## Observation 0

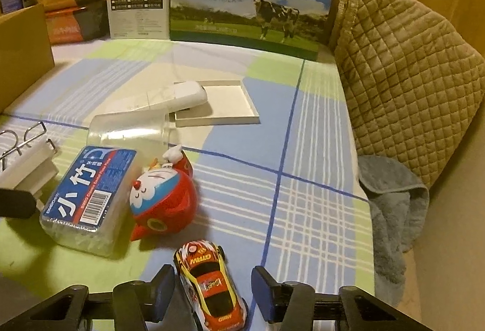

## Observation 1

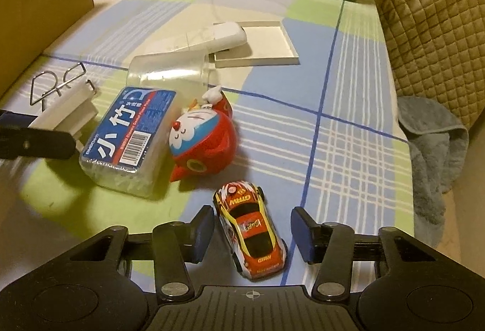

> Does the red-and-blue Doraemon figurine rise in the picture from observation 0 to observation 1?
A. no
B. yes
B
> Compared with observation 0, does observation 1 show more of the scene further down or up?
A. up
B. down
B
